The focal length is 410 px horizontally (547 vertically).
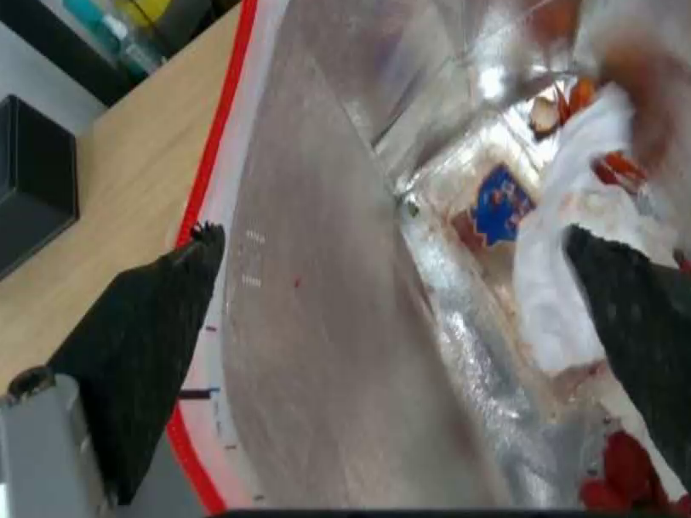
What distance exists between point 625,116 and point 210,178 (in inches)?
13.44

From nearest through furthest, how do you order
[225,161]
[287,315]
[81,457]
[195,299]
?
[81,457] → [195,299] → [225,161] → [287,315]

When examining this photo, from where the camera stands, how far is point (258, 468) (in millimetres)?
183

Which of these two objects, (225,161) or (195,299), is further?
(225,161)

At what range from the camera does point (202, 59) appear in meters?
0.62

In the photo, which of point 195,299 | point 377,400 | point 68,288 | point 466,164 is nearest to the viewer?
point 195,299

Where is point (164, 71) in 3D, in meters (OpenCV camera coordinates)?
(-0.280, -0.218, 0.642)

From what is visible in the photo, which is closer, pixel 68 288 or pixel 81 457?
pixel 81 457

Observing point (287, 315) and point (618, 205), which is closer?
point (287, 315)

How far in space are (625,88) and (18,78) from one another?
90.2 centimetres

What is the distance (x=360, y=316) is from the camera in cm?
31.5

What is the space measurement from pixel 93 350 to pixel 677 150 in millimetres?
388

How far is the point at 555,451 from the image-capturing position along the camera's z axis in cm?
34.3

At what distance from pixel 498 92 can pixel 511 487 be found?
275 mm

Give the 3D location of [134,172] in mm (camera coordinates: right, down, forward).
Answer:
(-307, -95, 611)

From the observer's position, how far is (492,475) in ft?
1.15

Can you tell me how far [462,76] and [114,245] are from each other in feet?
1.63

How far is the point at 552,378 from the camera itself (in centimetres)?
35.1

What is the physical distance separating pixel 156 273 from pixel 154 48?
0.93 metres

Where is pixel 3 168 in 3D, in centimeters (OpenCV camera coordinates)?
(-45.4, -9.1, 56.2)

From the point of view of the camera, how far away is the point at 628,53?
1.052 feet

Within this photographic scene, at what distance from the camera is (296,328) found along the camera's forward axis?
242 millimetres

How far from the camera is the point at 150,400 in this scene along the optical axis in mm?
90
